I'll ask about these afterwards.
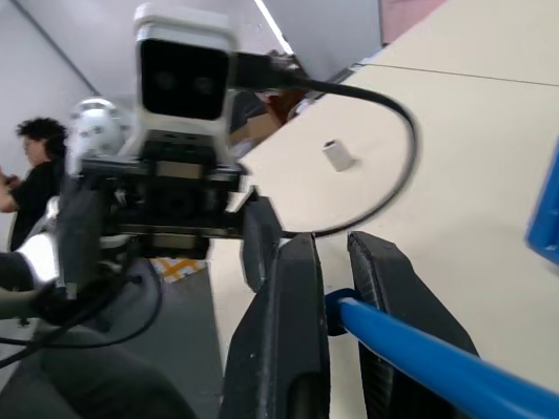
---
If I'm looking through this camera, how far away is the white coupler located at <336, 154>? 18.3 in
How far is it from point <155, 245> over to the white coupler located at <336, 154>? 11.4 in
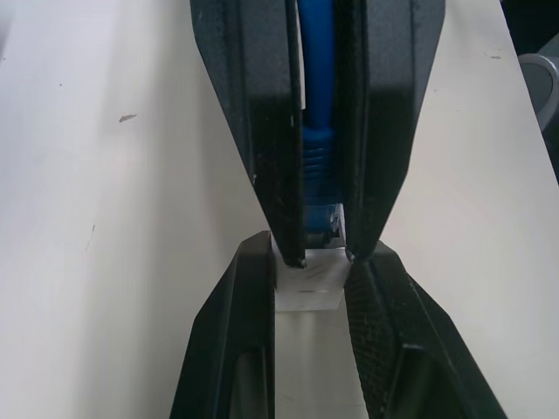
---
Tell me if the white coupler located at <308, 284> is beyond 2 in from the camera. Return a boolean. true
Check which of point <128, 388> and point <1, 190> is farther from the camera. point <1, 190>
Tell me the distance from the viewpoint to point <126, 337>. 4.2 in
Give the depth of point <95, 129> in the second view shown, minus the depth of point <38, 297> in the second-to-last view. -8.0 in
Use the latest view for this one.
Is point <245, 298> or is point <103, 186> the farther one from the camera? point <103, 186>
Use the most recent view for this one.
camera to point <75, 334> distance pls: 4.2 in
